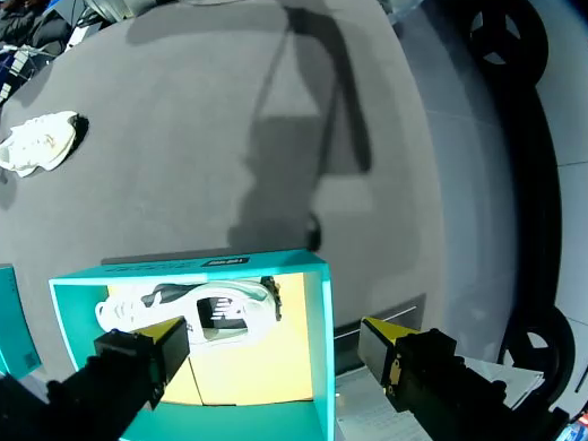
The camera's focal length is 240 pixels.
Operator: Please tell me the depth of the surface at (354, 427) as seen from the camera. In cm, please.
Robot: around 19.9 cm
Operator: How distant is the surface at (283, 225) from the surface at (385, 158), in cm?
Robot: around 20.8 cm
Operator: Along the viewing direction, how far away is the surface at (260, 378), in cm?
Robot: around 34.7 cm
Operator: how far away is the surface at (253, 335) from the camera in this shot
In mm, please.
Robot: around 242 mm
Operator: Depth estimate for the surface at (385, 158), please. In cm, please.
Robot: around 38.2 cm
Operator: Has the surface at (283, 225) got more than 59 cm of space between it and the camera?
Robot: no
